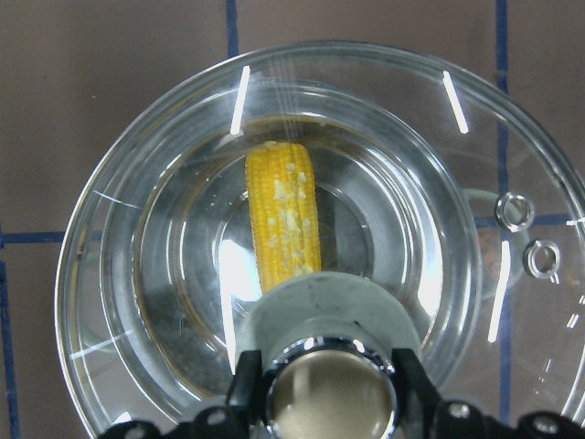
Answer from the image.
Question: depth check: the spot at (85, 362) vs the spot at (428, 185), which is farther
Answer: the spot at (428, 185)

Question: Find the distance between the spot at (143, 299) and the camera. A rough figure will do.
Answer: 10 inches

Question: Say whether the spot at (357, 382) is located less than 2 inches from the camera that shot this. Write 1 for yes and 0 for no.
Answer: 0

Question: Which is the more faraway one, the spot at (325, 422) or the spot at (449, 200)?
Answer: the spot at (449, 200)

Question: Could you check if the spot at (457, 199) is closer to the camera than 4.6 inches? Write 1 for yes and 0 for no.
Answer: 0

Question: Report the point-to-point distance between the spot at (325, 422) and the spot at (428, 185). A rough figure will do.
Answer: 7 inches

